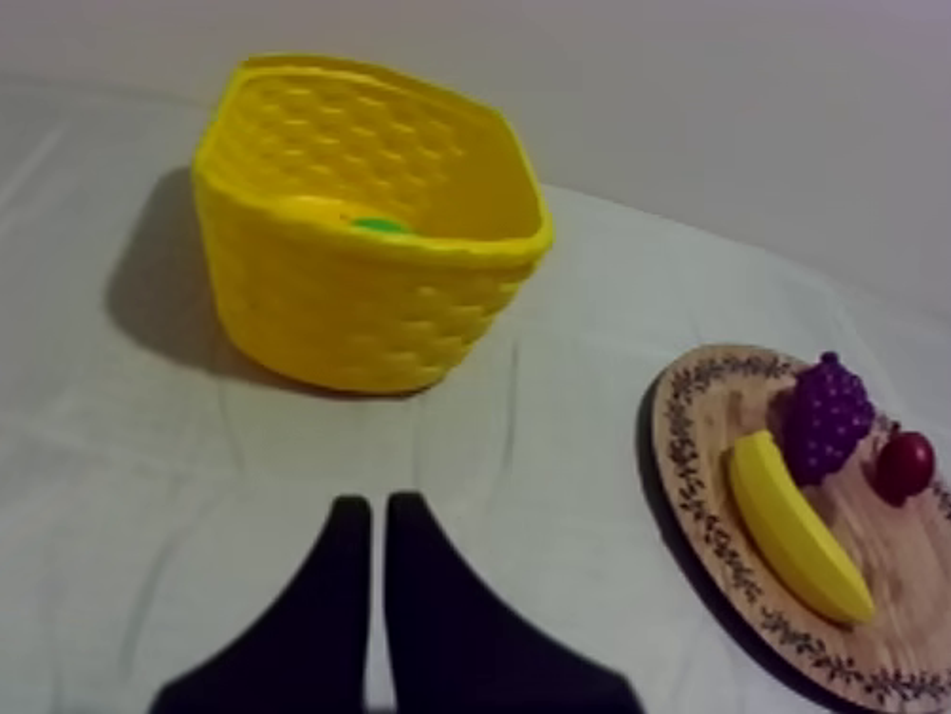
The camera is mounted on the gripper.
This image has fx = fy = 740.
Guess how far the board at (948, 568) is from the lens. 0.405 m
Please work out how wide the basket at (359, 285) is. 0.173 m
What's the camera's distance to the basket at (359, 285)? 0.344 m
